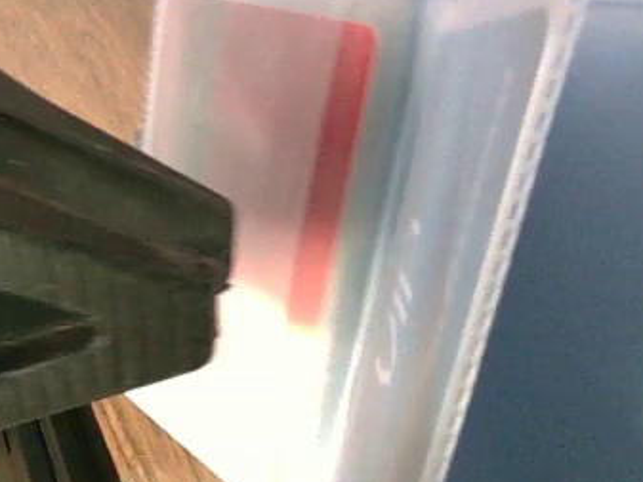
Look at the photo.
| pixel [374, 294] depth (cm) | 11.5 |
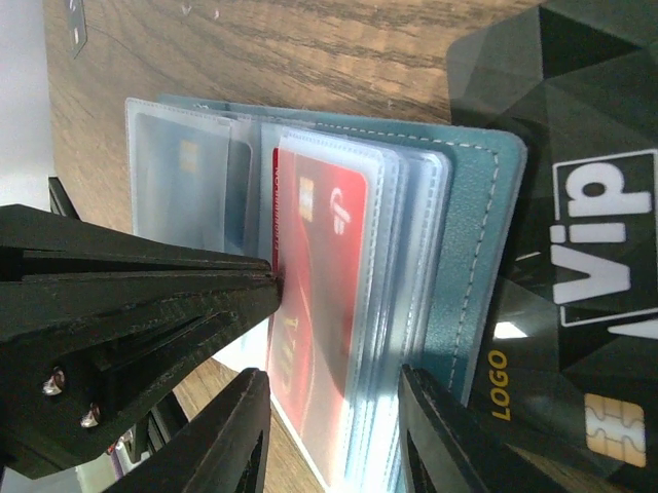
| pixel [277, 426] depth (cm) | 16.0 |
